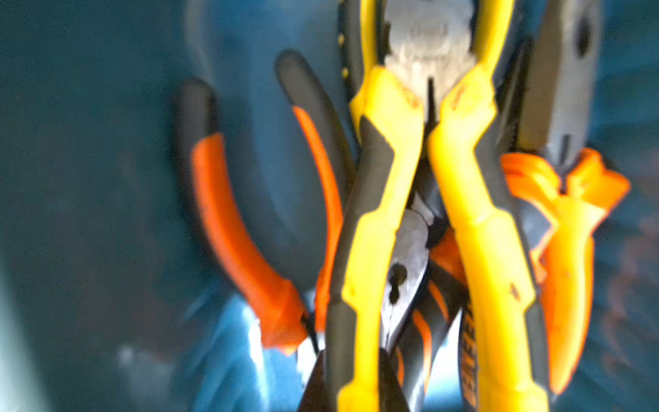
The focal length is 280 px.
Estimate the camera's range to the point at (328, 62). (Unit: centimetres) It's roughly 9.7 centimetres from the lens.
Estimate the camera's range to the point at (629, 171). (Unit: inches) About 3.3 inches.
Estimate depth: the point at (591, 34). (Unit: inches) That's 2.9 inches.
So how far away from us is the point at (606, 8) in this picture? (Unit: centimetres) It's about 8.3 centimetres away.
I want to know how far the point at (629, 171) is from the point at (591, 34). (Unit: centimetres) Around 4.3 centimetres, point to point.
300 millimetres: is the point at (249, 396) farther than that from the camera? No
